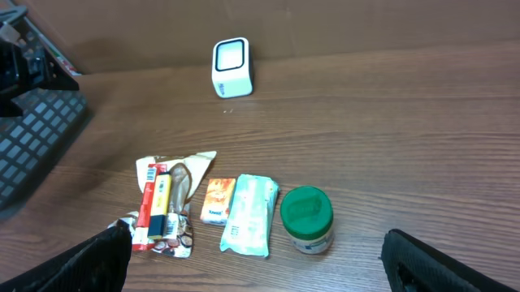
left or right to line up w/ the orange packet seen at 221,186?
left
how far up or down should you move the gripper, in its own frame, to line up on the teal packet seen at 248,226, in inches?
down: 8.2
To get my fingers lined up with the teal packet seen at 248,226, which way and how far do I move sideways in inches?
left: 0.6
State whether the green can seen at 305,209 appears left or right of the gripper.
right
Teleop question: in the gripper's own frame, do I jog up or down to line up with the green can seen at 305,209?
down
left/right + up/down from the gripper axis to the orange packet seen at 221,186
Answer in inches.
left: 2.5 and down: 7.2
